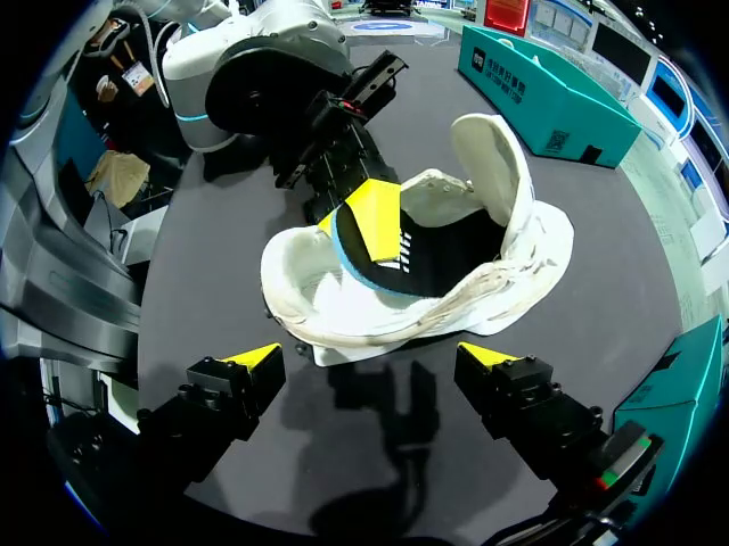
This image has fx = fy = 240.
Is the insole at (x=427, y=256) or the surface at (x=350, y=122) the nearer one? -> surface at (x=350, y=122)
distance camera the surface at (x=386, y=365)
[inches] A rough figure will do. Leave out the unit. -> 8
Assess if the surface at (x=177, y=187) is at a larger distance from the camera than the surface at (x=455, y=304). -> yes
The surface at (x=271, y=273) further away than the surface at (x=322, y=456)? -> no
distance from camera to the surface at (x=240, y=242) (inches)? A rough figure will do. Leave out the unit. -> 10
